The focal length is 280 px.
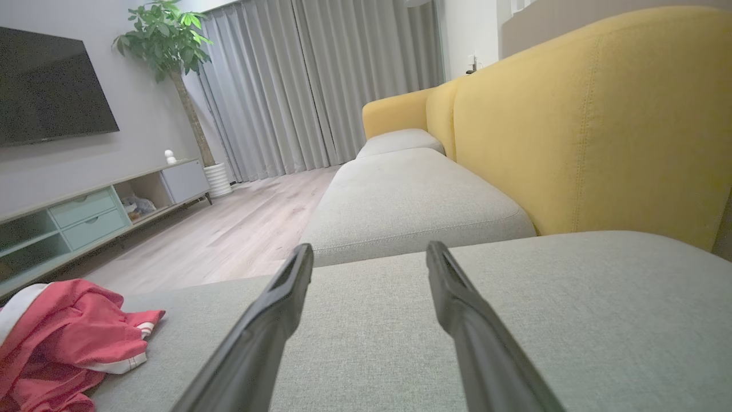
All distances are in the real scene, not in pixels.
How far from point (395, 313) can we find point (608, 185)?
18.35 inches

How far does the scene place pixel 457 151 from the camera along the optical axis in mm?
1499

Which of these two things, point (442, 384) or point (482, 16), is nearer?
point (442, 384)

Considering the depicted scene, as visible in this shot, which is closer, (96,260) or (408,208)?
(408,208)

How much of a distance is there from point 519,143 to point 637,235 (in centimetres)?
35.3

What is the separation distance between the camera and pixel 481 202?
668 millimetres

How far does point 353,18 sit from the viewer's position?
10.087 feet

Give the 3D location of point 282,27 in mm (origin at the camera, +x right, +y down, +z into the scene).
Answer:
(-953, -2297, 3164)

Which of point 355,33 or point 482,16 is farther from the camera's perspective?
point 355,33

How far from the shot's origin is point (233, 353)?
64 mm

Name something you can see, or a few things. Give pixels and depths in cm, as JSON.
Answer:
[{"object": "yellow backrest", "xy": [571, 114], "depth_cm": 48.6}]

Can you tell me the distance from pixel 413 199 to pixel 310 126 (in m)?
3.187

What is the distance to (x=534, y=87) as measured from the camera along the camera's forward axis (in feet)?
1.944

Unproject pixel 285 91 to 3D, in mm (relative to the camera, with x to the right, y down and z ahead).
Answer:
(-990, -1680, 3418)

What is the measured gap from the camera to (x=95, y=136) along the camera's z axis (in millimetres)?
2164

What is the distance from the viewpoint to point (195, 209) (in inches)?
112.84

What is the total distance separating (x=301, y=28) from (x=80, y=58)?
207.3 cm

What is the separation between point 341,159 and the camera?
366.6cm
